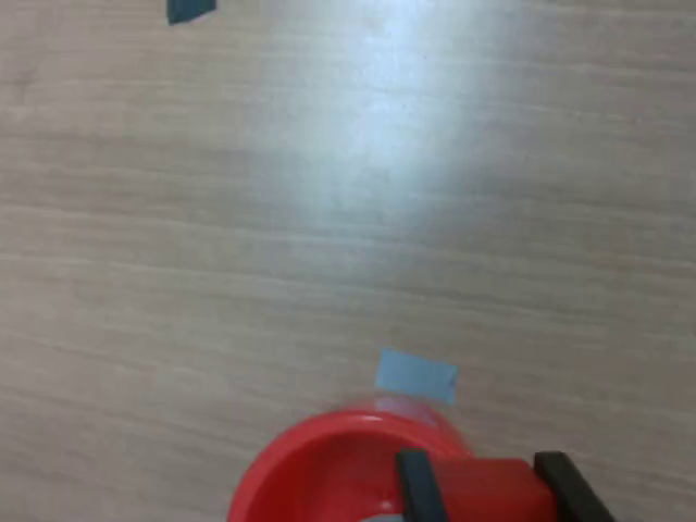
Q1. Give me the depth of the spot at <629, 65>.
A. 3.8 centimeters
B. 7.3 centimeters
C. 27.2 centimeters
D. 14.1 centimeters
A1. C. 27.2 centimeters

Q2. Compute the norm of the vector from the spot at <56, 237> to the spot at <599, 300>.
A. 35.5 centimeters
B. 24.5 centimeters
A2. B. 24.5 centimeters

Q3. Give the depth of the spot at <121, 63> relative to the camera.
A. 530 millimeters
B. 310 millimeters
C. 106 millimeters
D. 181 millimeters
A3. B. 310 millimeters

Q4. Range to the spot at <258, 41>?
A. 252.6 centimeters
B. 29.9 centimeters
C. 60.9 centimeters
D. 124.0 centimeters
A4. B. 29.9 centimeters

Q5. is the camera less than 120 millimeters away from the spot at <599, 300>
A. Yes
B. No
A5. B. No

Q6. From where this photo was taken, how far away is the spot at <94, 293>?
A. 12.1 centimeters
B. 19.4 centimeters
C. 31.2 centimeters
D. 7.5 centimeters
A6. C. 31.2 centimeters

